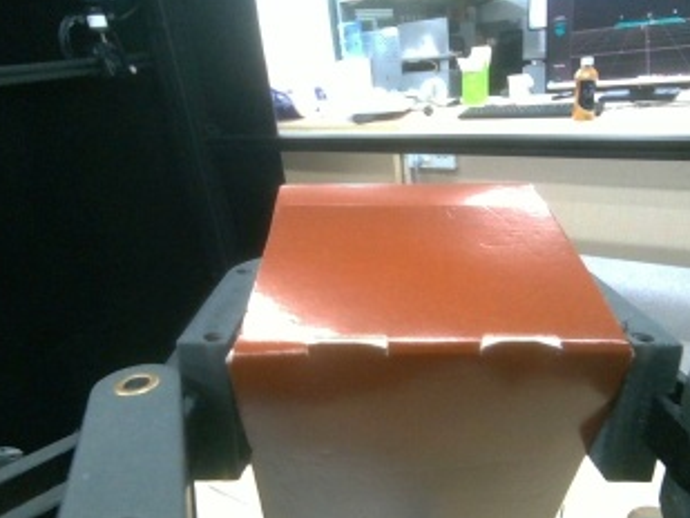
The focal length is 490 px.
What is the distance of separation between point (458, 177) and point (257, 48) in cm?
74.7

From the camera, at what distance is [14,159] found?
3.757 feet

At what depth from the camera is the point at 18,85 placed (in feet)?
3.70

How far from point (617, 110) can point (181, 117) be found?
50.01 inches

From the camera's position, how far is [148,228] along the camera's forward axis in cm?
143.1

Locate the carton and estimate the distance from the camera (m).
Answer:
(423, 324), 0.068 m

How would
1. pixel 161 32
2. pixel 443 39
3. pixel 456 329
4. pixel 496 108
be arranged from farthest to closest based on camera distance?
1. pixel 443 39
2. pixel 496 108
3. pixel 161 32
4. pixel 456 329

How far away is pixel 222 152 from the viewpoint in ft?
4.73

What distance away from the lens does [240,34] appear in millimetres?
1268

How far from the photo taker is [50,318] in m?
1.26

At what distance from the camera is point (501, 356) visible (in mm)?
66

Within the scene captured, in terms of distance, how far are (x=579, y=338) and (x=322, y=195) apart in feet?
0.18

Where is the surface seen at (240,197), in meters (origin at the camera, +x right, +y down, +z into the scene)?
(-0.319, -0.187, 1.493)

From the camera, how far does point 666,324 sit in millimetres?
1653

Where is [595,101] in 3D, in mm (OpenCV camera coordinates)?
(687, -432, 1308)

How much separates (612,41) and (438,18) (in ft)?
8.64

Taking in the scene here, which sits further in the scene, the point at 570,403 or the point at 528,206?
the point at 528,206

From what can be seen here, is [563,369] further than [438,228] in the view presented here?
No
